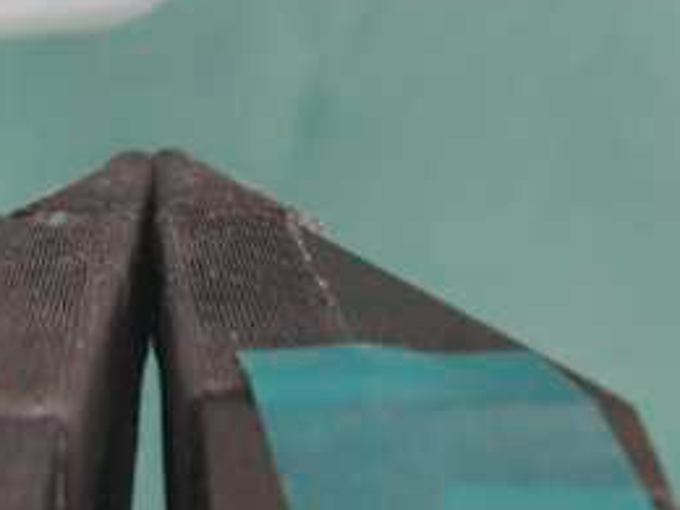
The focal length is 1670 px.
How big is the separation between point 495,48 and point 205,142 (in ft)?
0.183

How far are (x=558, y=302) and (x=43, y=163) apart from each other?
97mm

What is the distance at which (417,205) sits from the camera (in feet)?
0.991

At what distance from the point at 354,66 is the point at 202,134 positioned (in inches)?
1.18

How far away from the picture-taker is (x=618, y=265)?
314 mm

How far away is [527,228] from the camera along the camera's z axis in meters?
0.308

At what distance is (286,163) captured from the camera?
0.966 feet

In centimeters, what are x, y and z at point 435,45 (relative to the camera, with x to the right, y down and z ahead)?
(1.7, -3.7, 30.0)

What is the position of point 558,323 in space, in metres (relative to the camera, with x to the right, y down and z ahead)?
(0.039, 0.012, 0.312)

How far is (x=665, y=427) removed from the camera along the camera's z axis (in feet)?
1.049

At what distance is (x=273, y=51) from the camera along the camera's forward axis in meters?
0.292

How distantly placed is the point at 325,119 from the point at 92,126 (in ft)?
0.136

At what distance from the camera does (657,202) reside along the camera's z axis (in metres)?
0.315

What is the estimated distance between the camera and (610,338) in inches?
12.41

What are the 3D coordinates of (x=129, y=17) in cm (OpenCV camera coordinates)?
(-3.6, -4.1, 28.4)

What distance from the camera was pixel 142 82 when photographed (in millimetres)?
286
